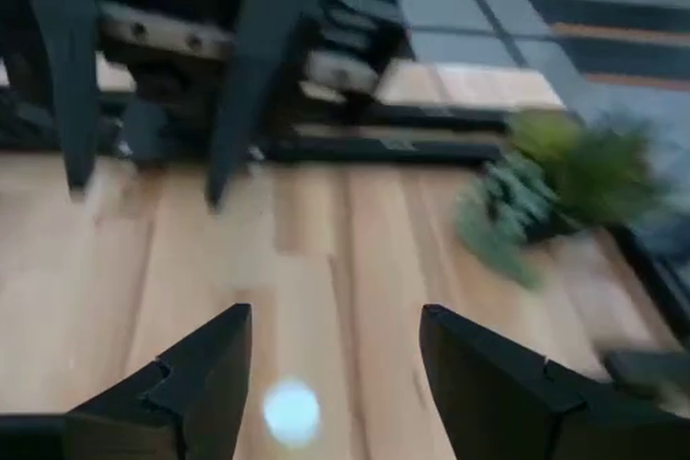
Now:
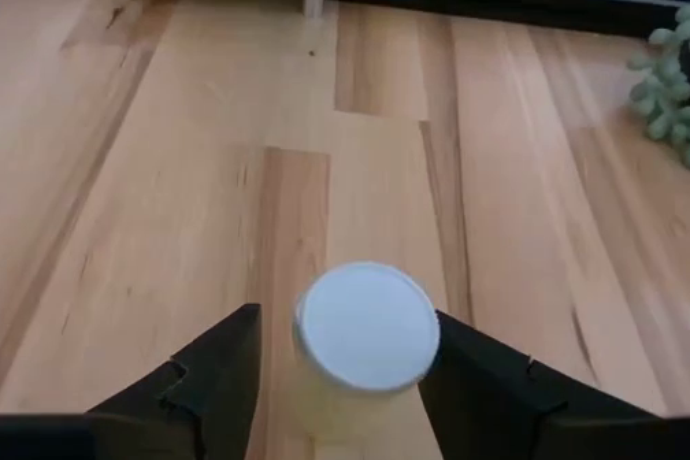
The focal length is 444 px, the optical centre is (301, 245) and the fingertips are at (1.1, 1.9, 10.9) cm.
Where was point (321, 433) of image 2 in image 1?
[281, 459]
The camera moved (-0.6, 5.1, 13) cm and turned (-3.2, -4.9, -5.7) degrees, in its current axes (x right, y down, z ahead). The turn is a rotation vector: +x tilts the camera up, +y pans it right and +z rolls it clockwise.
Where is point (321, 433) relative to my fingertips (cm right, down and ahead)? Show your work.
Match in image 1: (281, 459)
Lens distortion: small
With the camera's turn undone = (281, 459) rotated by (3.2, 4.9, 5.7) degrees = (300, 428)
Shift in x = 300 - 321 = -21 px
Pixels from centre = 300 - 301 = -1 px
Depth = (focal length * move right - pixels from centre * move ahead) / shift = (444 * (-0.6) - (-1) * 13) / (-21) = (-266.4 - (-13)) / (-21) = -253.4 / (-21) = 12.1 cm
Right of the camera = (x - centre x) * depth / focal length = (321 - 301) * 12.1 / 444 = 0.5 cm
Down from the camera = (y - centre y) * depth / focal length = (433 - 245) * 12.1 / 444 = 5.1 cm
Offset = (right, down, depth) - fingertips = (0.5, 5.1, 12.1) - (1.1, 1.9, 10.9) = (-0.6, 3.2, 1.2) cm
If I closed now, would that point be between the fingertips? no
